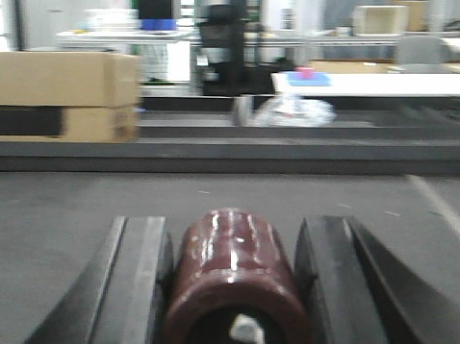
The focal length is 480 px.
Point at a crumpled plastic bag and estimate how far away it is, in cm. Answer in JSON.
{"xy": [292, 110], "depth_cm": 174.4}
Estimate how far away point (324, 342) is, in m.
0.07
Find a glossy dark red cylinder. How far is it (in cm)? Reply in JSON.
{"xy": [234, 277], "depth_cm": 8.8}
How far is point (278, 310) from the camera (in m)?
0.09
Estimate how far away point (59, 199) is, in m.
0.99
